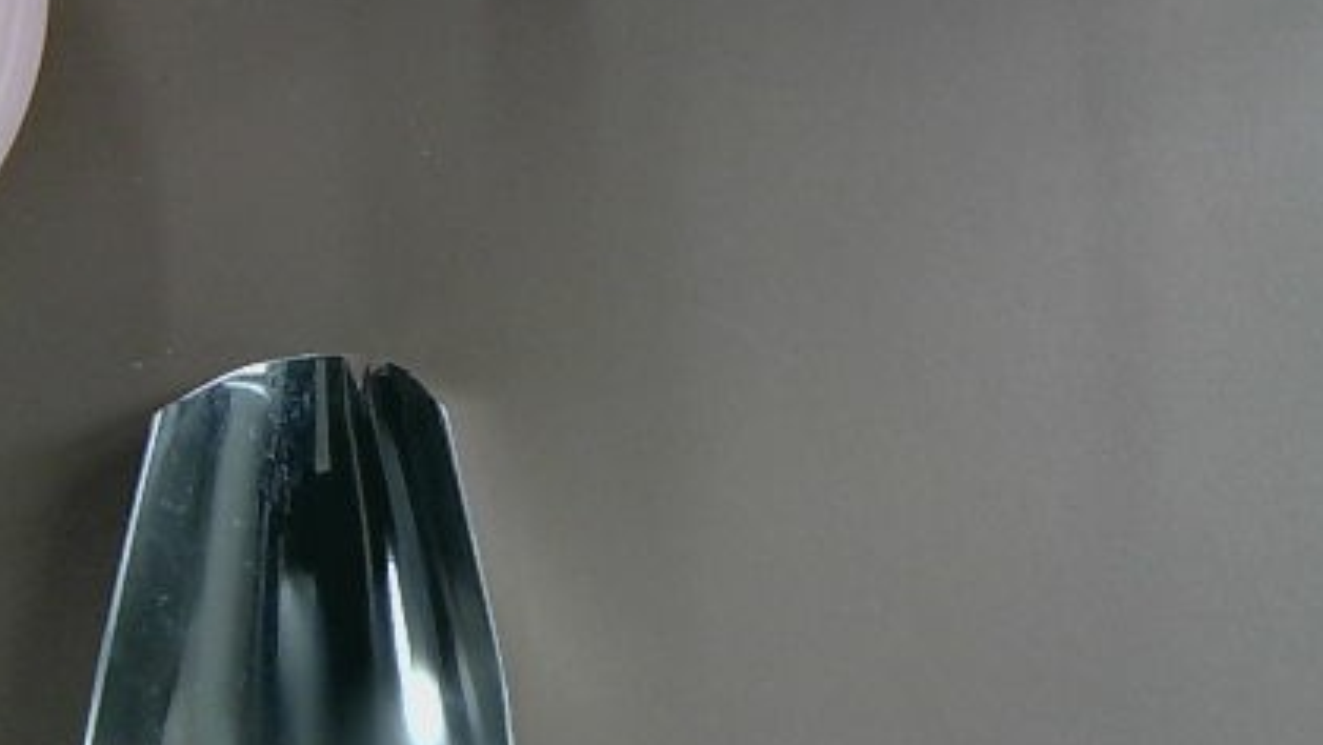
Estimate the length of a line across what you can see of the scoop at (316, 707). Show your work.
Real size ≈ 9.5 cm
Edge pixels: (100, 670), (511, 741)
Size in pixels = √((511 - 100)² + (741 - 670)²) = 417 px
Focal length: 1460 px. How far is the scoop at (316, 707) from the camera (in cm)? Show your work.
Depth = focal length × real size / size in pixels = 1460 × 9.5 / 417 = 33.3 cm
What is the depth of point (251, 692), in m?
0.336
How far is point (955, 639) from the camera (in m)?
0.367
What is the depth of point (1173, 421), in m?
0.369
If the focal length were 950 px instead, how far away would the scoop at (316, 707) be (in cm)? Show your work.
Depth = focal length × real size / size in pixels = 950 × 9.5 / 417 = 21.6 cm
